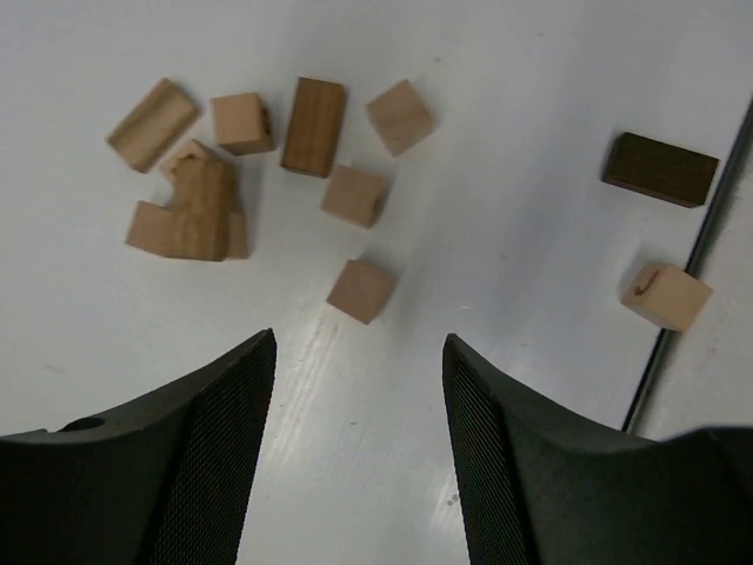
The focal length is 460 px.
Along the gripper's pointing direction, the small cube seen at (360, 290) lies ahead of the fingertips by 3.8in.
